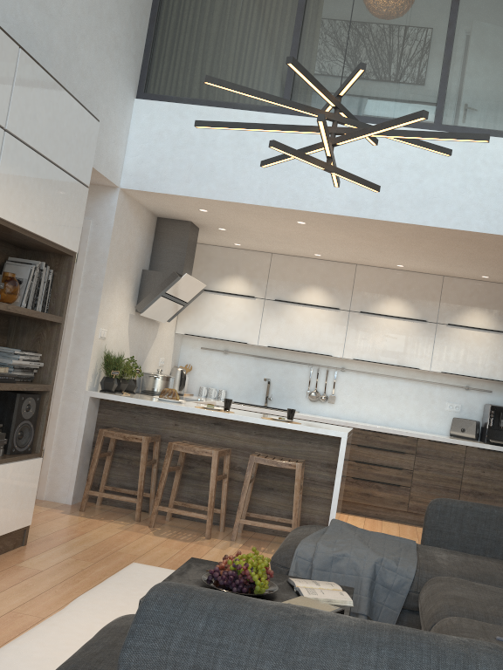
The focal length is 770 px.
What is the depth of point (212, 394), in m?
7.976
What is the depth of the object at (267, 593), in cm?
292.5
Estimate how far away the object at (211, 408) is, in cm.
584.6
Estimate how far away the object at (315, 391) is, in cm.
792.5
